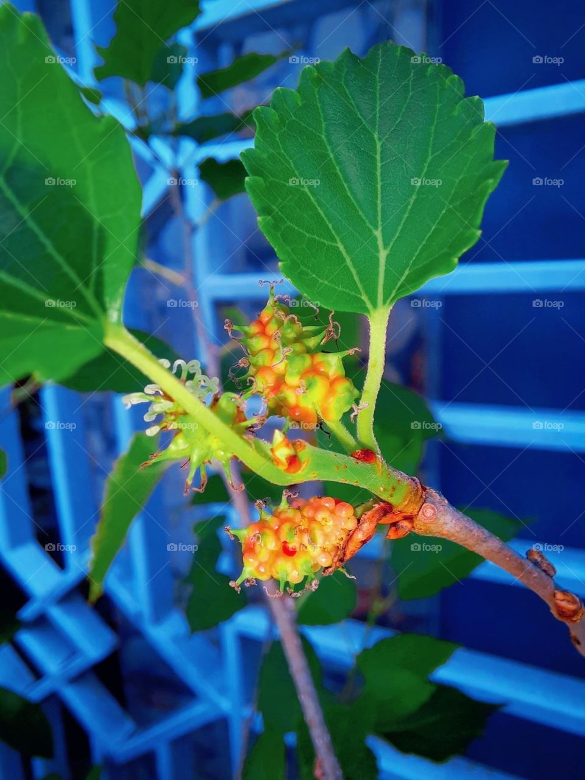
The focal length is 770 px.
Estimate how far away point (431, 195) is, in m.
0.079
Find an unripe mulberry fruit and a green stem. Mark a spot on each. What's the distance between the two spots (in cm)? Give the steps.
Unripe mulberry fruit: pixel (295, 367), depth ≈ 7.7 cm
Green stem: pixel (258, 447), depth ≈ 7.7 cm
Offset across the image ≈ 0.9 cm
Depth offset = 7.7 − 7.7 = 0.0 cm
Straight-line distance = √(offset across the image² + depth offset²) = √(0.9² + 0.0²) = 0.9 cm
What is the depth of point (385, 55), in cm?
7.9
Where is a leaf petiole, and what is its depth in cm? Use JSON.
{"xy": [373, 378], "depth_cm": 8.0}
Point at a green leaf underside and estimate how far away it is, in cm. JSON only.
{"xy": [368, 175], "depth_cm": 8.0}
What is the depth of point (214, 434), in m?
0.075
